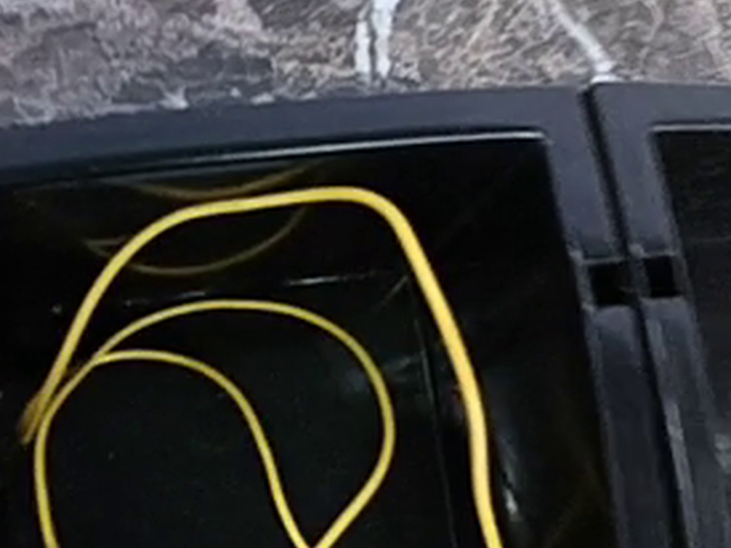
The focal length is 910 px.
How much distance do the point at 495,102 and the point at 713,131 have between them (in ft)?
0.138

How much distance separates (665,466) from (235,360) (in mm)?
101

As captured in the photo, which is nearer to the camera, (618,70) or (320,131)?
(320,131)

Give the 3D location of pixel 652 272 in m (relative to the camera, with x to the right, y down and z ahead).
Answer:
(0.047, -0.001, 0.145)

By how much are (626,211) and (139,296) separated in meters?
0.105

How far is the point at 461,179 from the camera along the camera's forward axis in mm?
155

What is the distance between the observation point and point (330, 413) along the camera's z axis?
0.203m

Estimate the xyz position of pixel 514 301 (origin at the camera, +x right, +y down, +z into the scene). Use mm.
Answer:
(26, 5, 160)

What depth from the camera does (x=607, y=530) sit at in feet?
0.439

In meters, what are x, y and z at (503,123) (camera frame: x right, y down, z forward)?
(0.022, -0.024, 0.145)

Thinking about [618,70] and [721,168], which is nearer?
[721,168]

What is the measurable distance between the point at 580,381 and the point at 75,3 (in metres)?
0.158

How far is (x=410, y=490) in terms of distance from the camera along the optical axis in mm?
202

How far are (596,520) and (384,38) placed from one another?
0.469ft

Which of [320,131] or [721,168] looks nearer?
[320,131]

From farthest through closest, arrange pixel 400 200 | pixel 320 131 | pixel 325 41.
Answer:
pixel 325 41 > pixel 400 200 > pixel 320 131

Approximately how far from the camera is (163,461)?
192mm

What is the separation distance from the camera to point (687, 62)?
257mm

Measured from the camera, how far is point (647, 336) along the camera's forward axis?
14.0 cm

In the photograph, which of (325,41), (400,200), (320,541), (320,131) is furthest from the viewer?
(325,41)

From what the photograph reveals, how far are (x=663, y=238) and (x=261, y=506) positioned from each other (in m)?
0.104

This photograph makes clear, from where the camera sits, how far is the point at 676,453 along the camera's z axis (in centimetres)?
13.6

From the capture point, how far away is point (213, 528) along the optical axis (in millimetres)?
191
